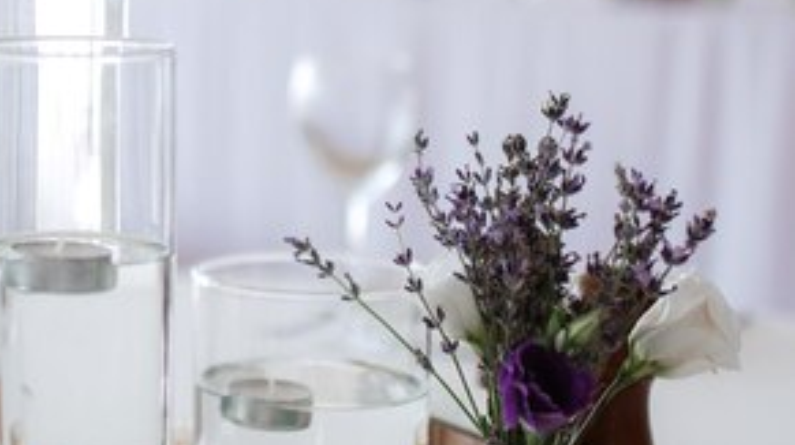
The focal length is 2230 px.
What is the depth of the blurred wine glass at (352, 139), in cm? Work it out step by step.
Edges: (352, 55), (352, 250)
True size ~ 20.8 cm
Size in the image = 250 - 55 = 195 px
Distance = focal length * true size / size in the image = 2230 * 20.8 / 195 = 237.9 cm
